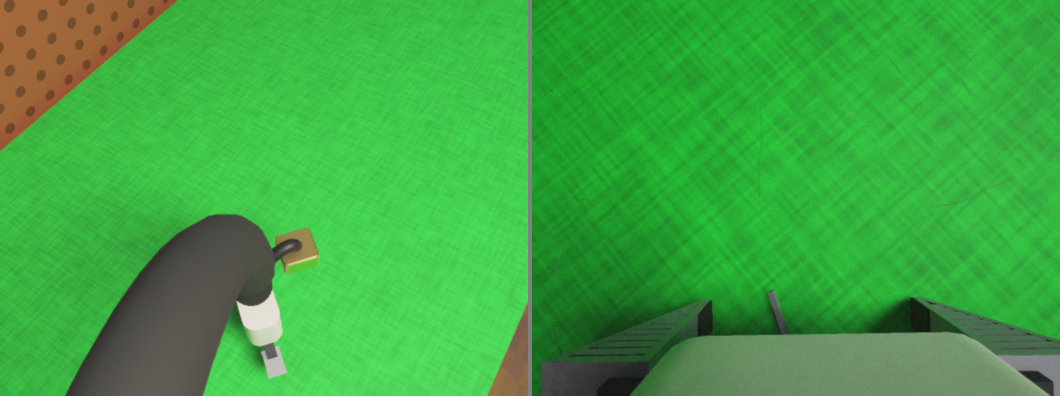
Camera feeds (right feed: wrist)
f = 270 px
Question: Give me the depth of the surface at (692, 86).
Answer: About 15.4 centimetres

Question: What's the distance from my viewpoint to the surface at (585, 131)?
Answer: About 15.3 centimetres

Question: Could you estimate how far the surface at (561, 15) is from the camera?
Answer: About 16.1 centimetres

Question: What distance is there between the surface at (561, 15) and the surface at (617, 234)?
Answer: About 13.4 centimetres

